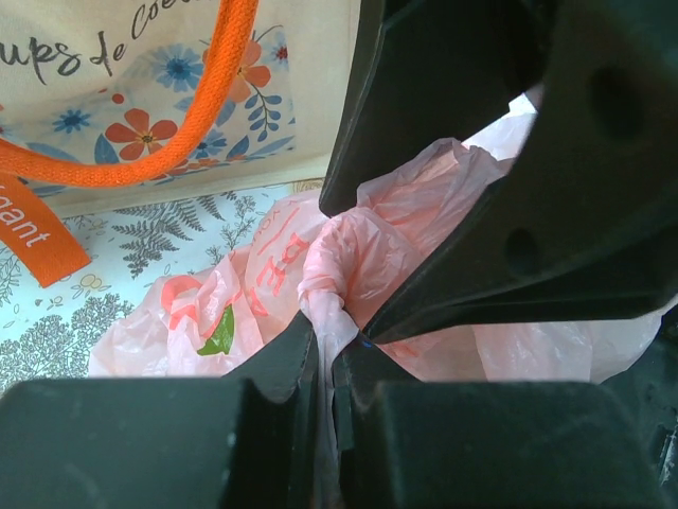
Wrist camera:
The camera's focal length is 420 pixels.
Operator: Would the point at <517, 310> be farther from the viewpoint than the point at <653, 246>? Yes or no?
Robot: Yes.
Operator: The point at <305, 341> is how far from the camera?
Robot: 0.10 m.
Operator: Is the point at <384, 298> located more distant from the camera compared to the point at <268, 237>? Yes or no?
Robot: No.
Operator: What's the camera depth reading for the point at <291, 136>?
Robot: 0.31 m.
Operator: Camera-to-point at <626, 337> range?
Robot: 0.17 m.
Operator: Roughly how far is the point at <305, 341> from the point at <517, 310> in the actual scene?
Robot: 0.05 m.
